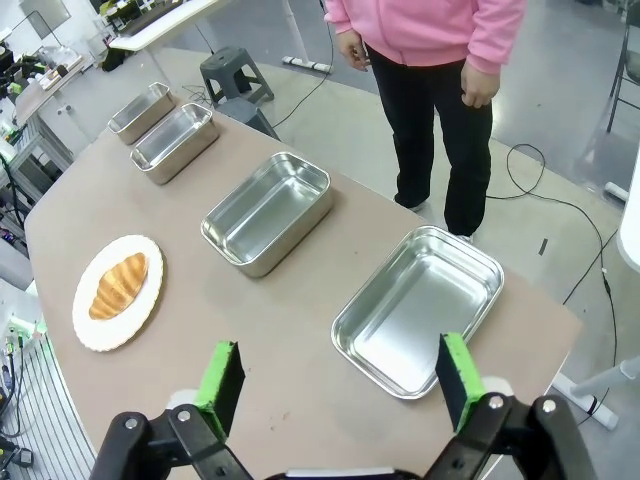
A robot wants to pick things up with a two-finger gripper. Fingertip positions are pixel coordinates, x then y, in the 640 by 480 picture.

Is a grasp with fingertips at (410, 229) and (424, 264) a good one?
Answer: Yes

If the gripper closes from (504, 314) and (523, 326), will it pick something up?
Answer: No

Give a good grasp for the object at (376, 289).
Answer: [[356, 283], [389, 307]]

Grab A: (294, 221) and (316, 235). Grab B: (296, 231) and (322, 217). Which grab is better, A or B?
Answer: A

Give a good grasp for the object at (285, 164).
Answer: [[299, 187], [315, 160]]

